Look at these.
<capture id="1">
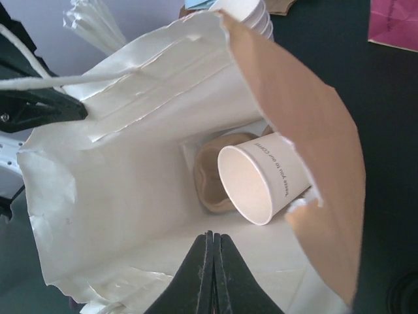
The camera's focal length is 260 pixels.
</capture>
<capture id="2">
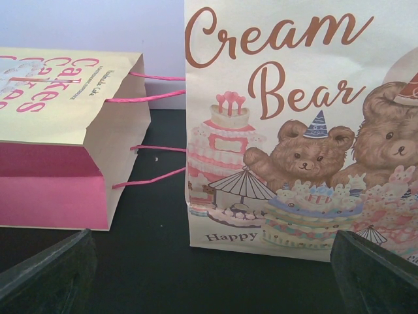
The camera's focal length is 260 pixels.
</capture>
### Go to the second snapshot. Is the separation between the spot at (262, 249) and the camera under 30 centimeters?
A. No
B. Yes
B.

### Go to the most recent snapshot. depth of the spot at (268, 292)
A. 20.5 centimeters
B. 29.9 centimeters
A.

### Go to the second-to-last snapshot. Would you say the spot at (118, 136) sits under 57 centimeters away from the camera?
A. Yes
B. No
A.

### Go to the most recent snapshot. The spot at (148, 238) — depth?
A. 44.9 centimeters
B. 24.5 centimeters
B.

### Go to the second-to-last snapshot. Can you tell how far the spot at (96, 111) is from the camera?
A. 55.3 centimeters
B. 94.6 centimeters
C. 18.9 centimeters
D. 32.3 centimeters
C.

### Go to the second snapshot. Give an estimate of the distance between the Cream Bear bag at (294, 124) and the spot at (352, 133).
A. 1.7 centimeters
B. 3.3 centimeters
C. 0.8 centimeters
B.

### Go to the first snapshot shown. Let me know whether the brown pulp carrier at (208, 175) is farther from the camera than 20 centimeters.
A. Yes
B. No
A.

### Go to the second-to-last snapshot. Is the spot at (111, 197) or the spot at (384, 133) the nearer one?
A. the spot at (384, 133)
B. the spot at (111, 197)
B.

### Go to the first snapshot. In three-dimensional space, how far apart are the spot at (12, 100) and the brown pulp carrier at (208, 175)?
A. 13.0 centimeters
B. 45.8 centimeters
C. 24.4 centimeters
C.

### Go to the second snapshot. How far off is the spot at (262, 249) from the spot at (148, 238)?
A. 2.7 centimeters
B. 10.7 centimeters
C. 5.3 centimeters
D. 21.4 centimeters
B.

